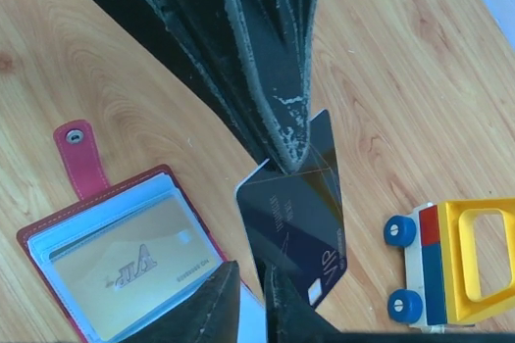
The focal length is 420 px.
Query: If I drag the gold VIP card at (128, 266) straight away from the black VIP card at (290, 207), which way does it move in the image, right or left?
Result: Left.
Query: Does moving the black VIP card at (290, 207) rightward, as the camera sees it, eat into the gap between it and the gold VIP card at (128, 266)?
Result: No.
Query: Advising a photographer using on-camera flash on two matching objects: which risks being overexposed, the black VIP card at (290, 207) or the gold VIP card at (128, 266)?
Result: The black VIP card.
Query: Suppose both were swapped for identical balls at the same spots. Which ball would appear tinier, the gold VIP card at (128, 266) or the black VIP card at (290, 207)?
Result: The gold VIP card.
